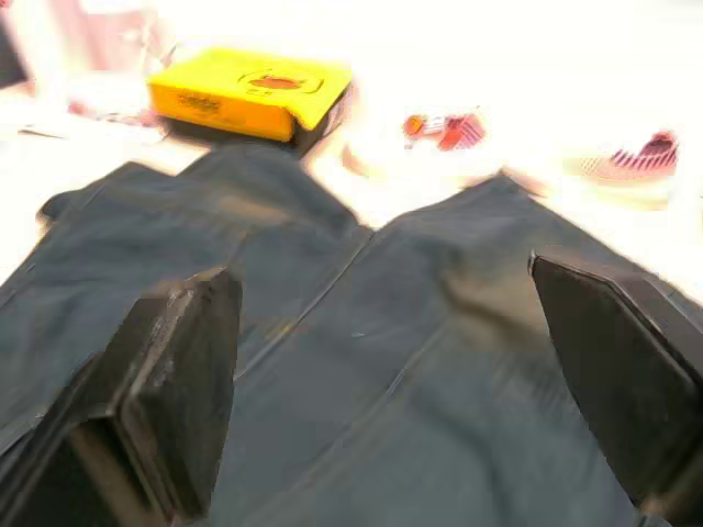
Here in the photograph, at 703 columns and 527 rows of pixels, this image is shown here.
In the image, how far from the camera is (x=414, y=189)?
488 millimetres

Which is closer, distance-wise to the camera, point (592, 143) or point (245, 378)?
point (245, 378)

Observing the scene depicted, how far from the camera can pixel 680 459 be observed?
0.198 ft

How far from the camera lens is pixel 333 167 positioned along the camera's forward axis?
0.528 meters

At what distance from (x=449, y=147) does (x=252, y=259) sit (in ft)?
0.878

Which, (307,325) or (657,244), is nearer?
(307,325)

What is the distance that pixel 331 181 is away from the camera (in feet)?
1.639

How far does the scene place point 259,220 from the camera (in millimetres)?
413

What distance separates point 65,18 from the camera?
2.128 feet

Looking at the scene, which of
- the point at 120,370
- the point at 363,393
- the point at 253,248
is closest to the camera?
the point at 120,370

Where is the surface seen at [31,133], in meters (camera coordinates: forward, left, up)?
(0.584, 0.432, 0.166)

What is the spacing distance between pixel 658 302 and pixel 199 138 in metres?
0.554

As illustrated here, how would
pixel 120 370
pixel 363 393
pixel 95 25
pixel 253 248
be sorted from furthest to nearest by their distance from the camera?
1. pixel 95 25
2. pixel 253 248
3. pixel 363 393
4. pixel 120 370

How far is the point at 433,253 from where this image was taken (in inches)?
15.23

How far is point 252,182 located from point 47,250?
194 mm

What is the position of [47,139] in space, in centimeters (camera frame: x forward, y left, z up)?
(56.9, 39.9, 15.3)

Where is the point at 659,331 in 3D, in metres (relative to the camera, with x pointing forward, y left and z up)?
(0.064, -0.046, -0.011)

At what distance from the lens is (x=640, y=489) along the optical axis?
67 mm

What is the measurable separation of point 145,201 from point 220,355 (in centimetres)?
38.7

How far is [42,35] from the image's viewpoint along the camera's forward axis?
0.612m

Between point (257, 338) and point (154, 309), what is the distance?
0.238 m

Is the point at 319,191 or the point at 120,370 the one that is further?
the point at 319,191

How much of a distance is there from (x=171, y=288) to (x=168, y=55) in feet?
2.261
